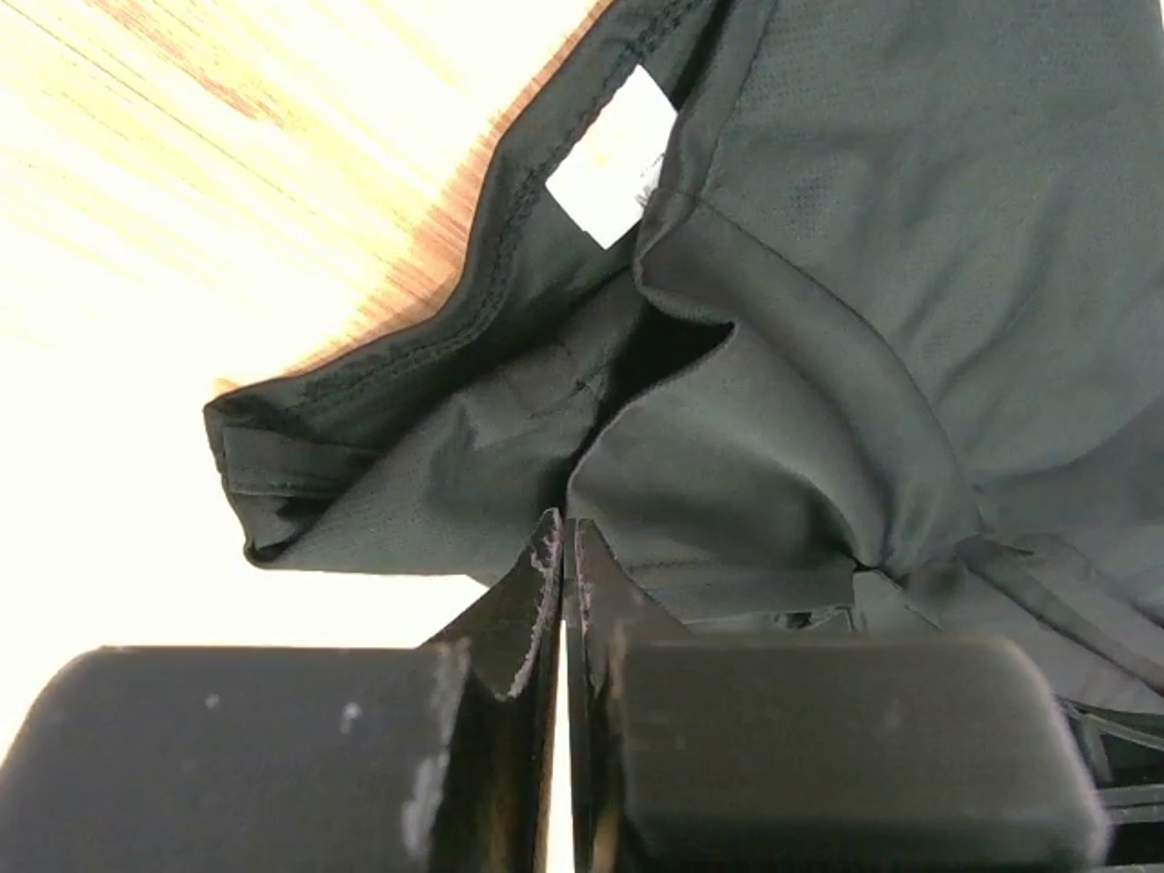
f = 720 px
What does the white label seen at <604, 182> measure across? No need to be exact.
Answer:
Best guess: 19 mm.
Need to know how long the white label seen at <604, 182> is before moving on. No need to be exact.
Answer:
Roughly 31 mm at its longest.
